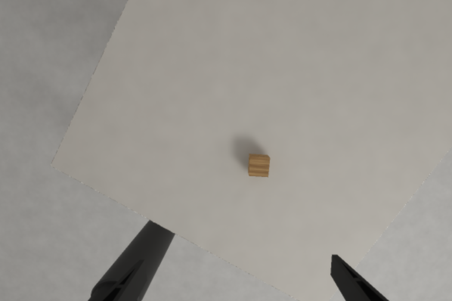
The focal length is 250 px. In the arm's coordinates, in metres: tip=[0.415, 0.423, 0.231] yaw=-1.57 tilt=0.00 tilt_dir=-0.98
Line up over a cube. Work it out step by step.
Cube: at (258, 165)
Going straight down, the gripper lands at: (235, 162)
Offset right in the picture ≈ 0.036 m
Offset up in the picture ≈ 0.001 m
Picture right, in the arm's axes = (cos(yaw), sin(yaw)) = (cos(-1.57), sin(-1.57)) = (0.001, -1.000)
Picture up, in the arm's axes = (-sin(yaw), cos(yaw)) = (1.000, 0.001)
Move = offset right × picture right + offset up × picture up = 0.036 × (0.001, -1.000) + 0.001 × (1.000, 0.001) = (0.001, -0.036) m
Goal = tip + move = (0.415, 0.423) + (0.001, -0.036) = (0.416, 0.387) m
Length of the move = √(0.001² + (-0.036)²) = 0.036 m
Lined up already (within 0.02 m)? 0.036 ≥ 0.02, so no
